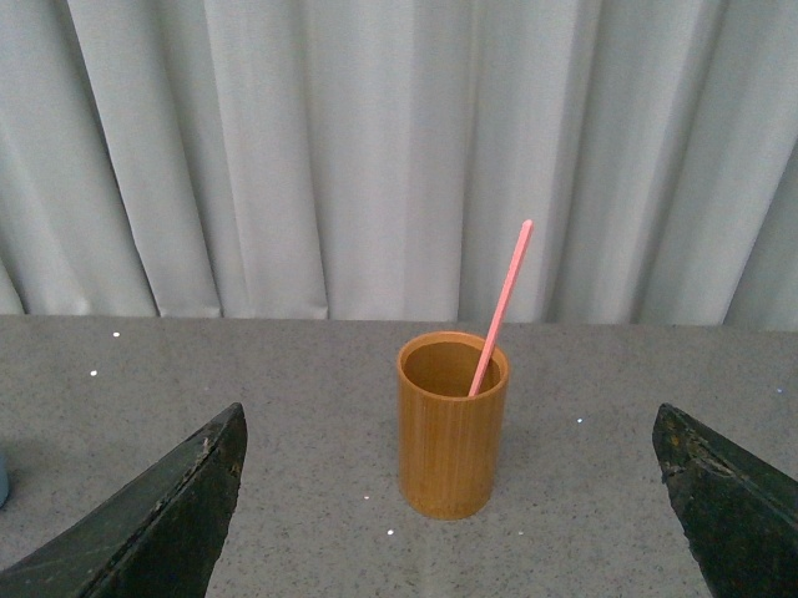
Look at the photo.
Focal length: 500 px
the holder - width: 7.6 centimeters.
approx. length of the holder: 14.8 centimeters.
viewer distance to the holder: 34.7 centimeters.
